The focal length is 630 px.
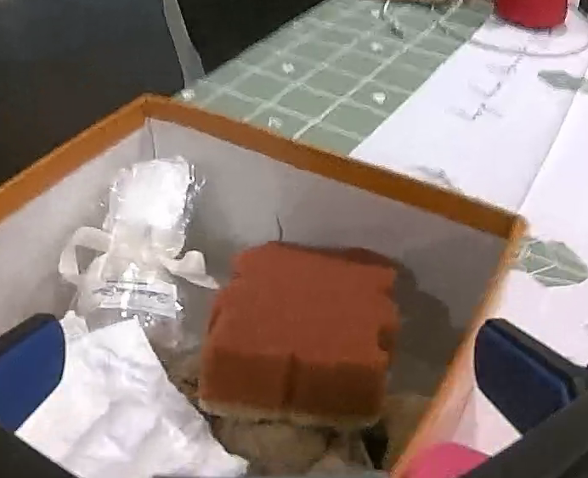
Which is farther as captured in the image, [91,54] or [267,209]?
[91,54]

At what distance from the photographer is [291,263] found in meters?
0.28

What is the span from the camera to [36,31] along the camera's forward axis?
486mm

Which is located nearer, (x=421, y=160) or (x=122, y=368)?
(x=122, y=368)

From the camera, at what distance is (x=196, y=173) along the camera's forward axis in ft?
1.14

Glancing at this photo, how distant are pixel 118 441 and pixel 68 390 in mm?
27

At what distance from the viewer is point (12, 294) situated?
11.91 inches

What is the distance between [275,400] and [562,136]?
0.41m

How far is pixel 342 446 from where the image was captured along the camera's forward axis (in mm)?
227

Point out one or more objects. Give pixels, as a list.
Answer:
- orange-rimmed box [333, 152]

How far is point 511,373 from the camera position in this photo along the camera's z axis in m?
0.11

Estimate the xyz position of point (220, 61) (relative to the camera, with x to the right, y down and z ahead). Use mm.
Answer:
(-80, -192, 670)

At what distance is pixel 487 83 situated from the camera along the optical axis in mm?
592

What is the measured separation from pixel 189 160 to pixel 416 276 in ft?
0.45

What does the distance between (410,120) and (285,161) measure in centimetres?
25.9

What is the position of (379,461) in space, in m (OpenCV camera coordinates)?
(0.032, 0.084, 0.229)

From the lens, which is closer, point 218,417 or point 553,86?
point 218,417

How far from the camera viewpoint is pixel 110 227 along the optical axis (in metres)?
0.31
